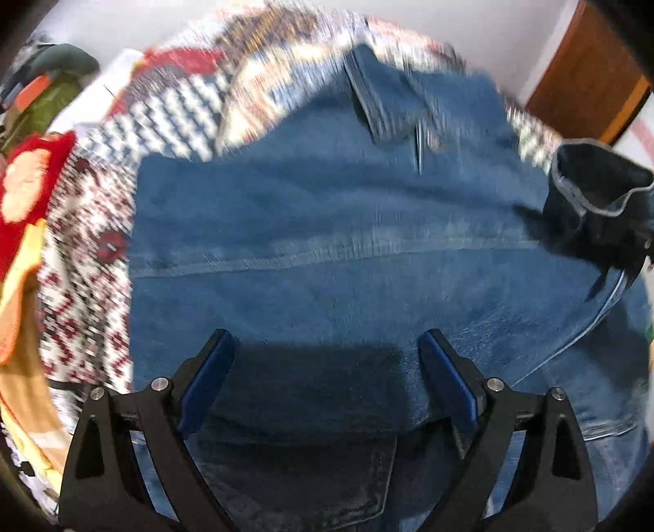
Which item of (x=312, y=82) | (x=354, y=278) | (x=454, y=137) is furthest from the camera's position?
(x=312, y=82)

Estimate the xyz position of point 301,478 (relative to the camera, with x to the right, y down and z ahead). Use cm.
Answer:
(-1.4, 11.1, 9.4)

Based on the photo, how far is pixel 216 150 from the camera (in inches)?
8.40

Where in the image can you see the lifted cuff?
(593, 197)

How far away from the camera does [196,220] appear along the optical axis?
0.15 m

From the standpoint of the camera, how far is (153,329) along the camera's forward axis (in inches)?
5.07

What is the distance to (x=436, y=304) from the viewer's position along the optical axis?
0.436 feet

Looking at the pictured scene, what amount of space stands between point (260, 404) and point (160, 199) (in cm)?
14.8

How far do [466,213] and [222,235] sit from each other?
170 millimetres

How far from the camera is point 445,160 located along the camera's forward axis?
0.572ft

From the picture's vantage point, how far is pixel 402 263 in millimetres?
145

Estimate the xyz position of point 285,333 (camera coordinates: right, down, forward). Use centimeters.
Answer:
(-2.2, 3.7, 12.9)

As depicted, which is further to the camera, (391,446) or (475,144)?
(475,144)

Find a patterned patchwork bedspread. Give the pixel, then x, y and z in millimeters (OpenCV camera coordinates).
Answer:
(172, 127), at (-161, -140, 196)

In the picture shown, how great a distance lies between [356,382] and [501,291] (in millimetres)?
111

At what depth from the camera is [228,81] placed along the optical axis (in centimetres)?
21.2

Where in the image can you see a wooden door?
(589,74)

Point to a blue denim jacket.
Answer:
(327, 254)

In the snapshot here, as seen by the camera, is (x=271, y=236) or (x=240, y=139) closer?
(x=271, y=236)

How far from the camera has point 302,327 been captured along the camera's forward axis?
13.0 cm
